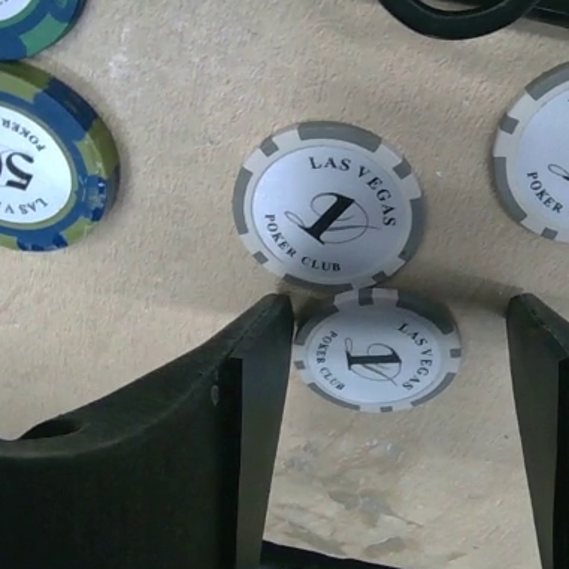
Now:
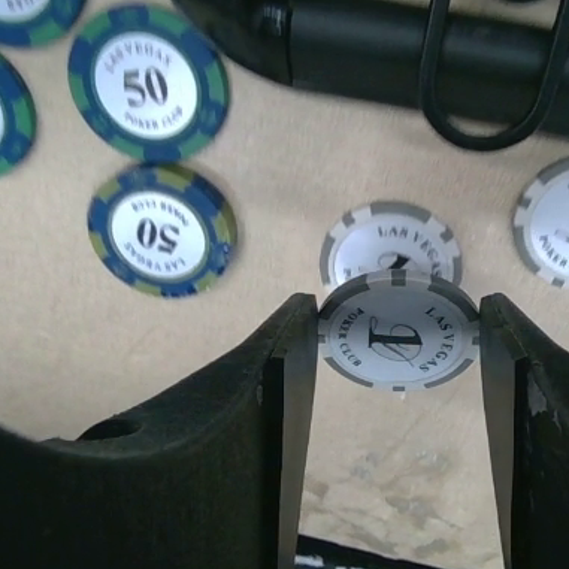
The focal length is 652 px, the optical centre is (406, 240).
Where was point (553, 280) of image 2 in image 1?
[543, 230]
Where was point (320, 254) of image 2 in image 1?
[233, 194]
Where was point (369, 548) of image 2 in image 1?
[311, 548]
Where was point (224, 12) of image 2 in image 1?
out of view
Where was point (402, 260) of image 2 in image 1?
[343, 202]
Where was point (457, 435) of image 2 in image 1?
[416, 421]
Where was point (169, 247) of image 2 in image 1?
[22, 181]
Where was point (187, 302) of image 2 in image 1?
[59, 256]
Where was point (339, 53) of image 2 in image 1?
out of view
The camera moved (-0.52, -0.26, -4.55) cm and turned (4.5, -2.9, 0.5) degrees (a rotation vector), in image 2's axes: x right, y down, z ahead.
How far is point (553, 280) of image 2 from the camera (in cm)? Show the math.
Same point in image 1: (543, 230)
Lens distortion: small
Without the rotation = (543, 230) rotated by (-4.5, 2.9, -0.5) degrees = (578, 280)
Shift in x = 578 - 553 = 25 px
Pixels from centre = 578 - 406 = 172 px
Depth = (focal length · move right - pixels from centre · move ahead) / shift = (652 · (-0.52) - 172 · (-4.55)) / 25 = (-339.04 - (-782.6)) / 25 = 443.56 / 25 = 17.7 cm
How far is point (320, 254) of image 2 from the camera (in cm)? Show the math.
Same point in image 1: (233, 194)
Lens distortion: small
Without the rotation = (233, 194) rotated by (-4.5, 2.9, -0.5) degrees = (268, 247)
Shift in x = 268 - 320 = -52 px
Pixels from centre = 268 - 406 = -138 px
Depth = (focal length · move right - pixels from centre · move ahead) / shift = (652 · (-0.52) - (-138) · (-4.55)) / (-52) = (-339.04 - 627.9) / (-52) = -966.94 / (-52) = 18.6 cm
